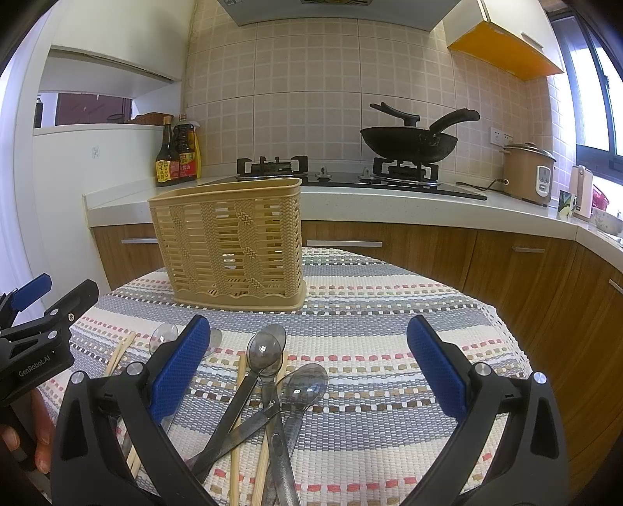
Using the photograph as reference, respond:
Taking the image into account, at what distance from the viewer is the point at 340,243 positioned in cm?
44.6

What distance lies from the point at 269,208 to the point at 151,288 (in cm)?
25.8

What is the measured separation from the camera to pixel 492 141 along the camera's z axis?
81.3 cm

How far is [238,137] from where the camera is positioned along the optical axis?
35.92 inches

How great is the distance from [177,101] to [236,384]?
3.827 feet

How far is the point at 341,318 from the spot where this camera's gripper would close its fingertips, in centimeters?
14.5

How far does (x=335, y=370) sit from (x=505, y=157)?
3.738 ft

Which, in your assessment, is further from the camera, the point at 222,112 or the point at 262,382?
the point at 222,112

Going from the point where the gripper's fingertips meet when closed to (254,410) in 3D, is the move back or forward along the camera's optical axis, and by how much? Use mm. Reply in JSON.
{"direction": "forward", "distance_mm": 30}

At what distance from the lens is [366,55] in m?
0.738

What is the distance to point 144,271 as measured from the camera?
513 mm

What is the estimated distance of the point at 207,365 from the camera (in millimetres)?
199

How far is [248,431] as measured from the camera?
0.139m

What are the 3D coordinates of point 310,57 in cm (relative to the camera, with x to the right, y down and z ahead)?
(-0.1, -82.4, 76.0)

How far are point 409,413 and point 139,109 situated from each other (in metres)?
1.447

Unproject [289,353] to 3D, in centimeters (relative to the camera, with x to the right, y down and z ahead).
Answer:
(-2.1, 9.8, 22.0)

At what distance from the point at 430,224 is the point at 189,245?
402 millimetres

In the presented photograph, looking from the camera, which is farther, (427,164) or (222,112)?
(222,112)

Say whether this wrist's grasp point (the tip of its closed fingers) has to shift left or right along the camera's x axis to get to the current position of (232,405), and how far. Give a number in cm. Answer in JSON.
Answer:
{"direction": "left", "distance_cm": 6.5}

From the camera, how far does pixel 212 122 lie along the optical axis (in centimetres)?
88.6

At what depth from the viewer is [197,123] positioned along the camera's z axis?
0.852 m

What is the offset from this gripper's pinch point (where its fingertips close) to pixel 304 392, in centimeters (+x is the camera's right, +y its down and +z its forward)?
(-0.6, 8.1, 4.8)

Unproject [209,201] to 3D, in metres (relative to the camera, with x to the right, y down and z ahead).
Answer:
(-0.104, -0.053, 0.228)

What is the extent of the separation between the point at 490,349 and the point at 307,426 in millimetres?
205

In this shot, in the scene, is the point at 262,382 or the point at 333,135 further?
the point at 333,135

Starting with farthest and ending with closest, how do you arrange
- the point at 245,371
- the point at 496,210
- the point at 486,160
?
1. the point at 486,160
2. the point at 496,210
3. the point at 245,371

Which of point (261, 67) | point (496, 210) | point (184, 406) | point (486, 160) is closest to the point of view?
point (184, 406)
